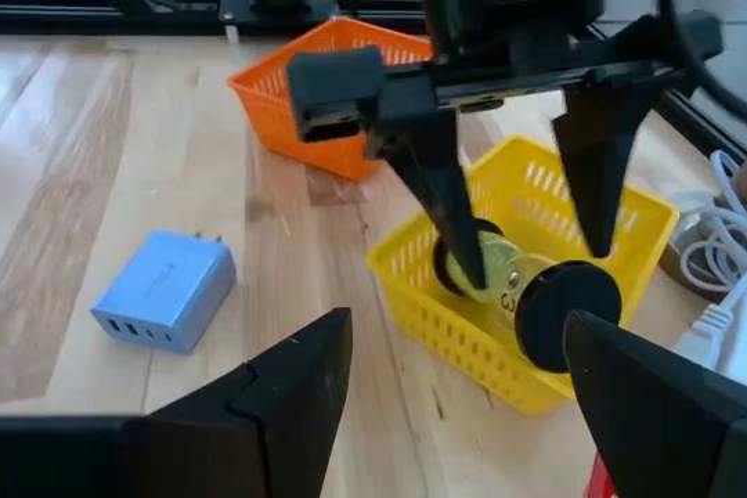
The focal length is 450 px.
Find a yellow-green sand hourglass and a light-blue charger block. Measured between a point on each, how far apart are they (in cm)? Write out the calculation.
Yellow-green sand hourglass: pixel (529, 293), depth ~ 17.3 cm
Light-blue charger block: pixel (165, 289), depth ~ 22.2 cm
Difference across the image ~ 16.8 cm
Depth difference = 22.2 - 17.3 = 4.9 cm
Total distance = sqrt(difference across the image**2 + depth difference**2) = sqrt(16.8**2 + 4.9**2) = 17.5 cm
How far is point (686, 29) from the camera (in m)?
0.176
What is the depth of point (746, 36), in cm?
313.3
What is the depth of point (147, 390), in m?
0.214
